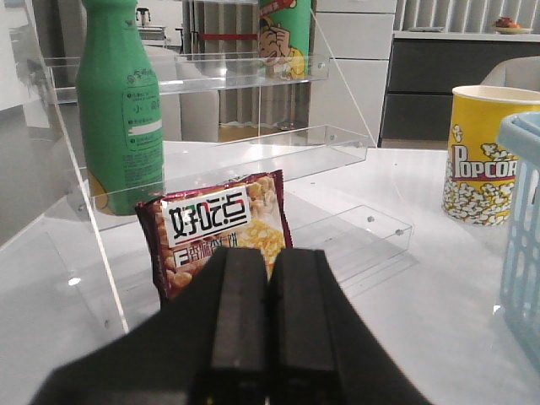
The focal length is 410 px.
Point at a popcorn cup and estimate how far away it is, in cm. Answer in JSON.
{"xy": [481, 168], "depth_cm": 54.8}
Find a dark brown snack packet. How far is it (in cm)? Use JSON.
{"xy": [239, 213], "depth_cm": 36.9}
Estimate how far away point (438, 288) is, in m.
0.446
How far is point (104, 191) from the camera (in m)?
0.357
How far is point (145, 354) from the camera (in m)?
0.068
